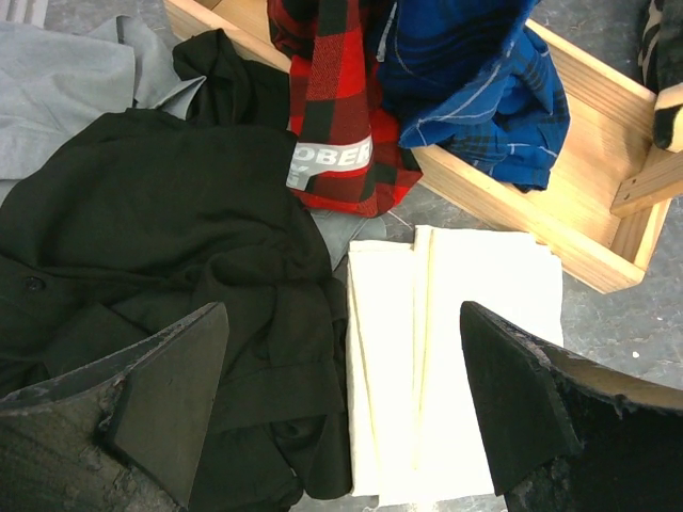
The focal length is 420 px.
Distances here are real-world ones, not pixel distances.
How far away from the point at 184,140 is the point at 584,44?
21.20 inches

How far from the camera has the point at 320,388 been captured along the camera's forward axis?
0.323 meters

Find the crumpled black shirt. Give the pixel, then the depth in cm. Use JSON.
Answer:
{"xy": [160, 224], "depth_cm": 33.3}

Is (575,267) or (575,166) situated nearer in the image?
(575,267)

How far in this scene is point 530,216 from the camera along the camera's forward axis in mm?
414

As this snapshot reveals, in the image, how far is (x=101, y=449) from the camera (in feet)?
0.236

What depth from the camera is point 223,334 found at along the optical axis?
14.3 centimetres

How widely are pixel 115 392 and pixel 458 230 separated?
1.264ft

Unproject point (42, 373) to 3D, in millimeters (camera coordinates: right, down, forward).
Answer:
(-241, 94, 325)

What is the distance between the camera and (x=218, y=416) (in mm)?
317

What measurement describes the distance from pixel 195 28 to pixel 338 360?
369 mm

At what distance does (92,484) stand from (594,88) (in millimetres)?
603

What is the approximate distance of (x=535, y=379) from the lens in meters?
0.089

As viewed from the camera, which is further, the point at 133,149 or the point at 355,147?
the point at 133,149

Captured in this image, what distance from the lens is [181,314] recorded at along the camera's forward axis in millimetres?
302

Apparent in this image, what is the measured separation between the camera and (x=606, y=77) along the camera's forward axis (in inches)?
18.95

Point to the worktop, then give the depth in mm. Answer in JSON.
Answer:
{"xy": [640, 325], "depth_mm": 451}

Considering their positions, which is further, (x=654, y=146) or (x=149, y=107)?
(x=654, y=146)

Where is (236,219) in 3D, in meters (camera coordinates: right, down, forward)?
(-0.097, -0.031, 0.362)
